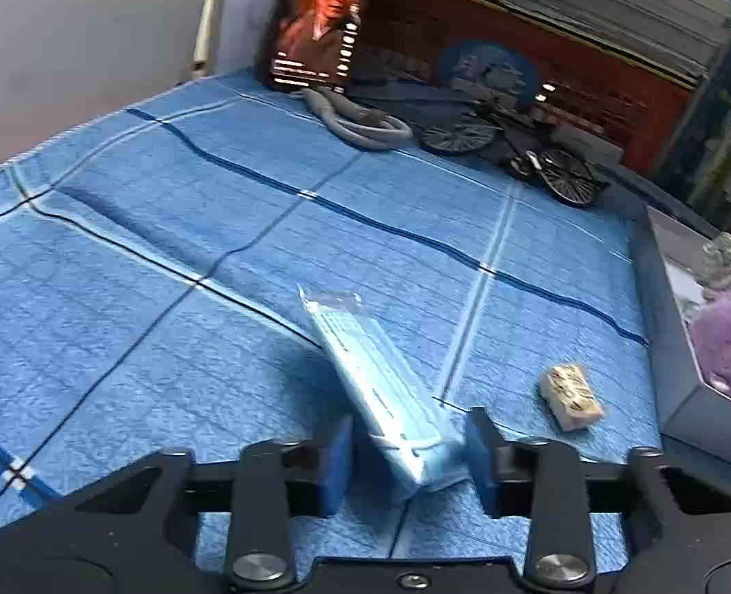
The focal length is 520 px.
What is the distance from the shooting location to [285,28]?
0.42 m

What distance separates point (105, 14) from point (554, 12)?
0.37 metres

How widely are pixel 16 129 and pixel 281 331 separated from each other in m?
0.20

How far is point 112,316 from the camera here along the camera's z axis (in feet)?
0.59

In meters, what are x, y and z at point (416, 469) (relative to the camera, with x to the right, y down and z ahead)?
(0.014, 0.050, 0.144)

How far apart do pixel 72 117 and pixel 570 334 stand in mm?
317

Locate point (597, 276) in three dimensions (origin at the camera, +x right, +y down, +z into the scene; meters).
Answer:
(0.147, -0.013, 0.306)

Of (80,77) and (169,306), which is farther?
(80,77)

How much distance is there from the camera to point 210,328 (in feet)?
0.62

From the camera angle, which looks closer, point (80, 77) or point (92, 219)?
point (92, 219)

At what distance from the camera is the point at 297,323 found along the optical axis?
8.14 inches

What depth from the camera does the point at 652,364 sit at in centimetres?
25.0

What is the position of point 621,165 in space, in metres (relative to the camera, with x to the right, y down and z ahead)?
(0.253, -0.132, 0.457)

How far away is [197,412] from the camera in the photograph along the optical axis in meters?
0.16

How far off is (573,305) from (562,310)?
0.036 feet

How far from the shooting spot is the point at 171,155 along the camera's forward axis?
27.5 centimetres

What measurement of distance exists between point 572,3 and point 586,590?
487mm

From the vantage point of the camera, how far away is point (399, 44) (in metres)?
0.49

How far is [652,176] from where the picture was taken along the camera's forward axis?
472 mm

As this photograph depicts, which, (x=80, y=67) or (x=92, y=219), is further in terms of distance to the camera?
(x=80, y=67)

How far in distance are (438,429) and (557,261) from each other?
7.28 inches

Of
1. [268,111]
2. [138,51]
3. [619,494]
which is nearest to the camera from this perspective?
[619,494]

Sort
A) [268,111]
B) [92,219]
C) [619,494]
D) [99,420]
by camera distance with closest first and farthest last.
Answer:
1. [619,494]
2. [99,420]
3. [92,219]
4. [268,111]
